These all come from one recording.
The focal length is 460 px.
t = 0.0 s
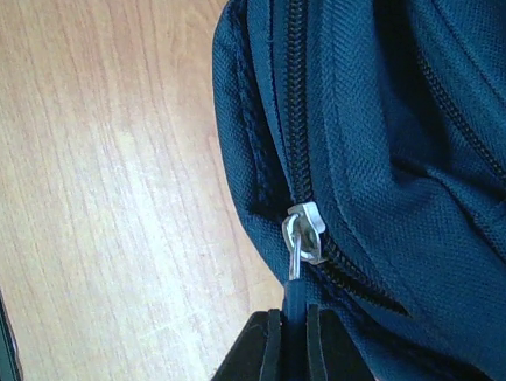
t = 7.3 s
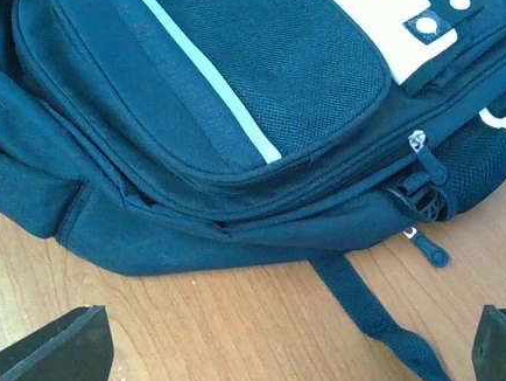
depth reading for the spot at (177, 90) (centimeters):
27.1
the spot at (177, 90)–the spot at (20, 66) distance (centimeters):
10.7
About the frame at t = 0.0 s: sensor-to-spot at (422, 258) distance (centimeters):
11.1
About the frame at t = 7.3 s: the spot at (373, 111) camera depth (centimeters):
27.0
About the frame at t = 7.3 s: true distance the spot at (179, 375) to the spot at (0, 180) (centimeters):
15.2
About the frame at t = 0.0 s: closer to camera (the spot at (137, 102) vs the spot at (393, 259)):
spot at (393, 259)
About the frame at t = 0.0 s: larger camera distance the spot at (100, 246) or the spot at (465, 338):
spot at (100, 246)
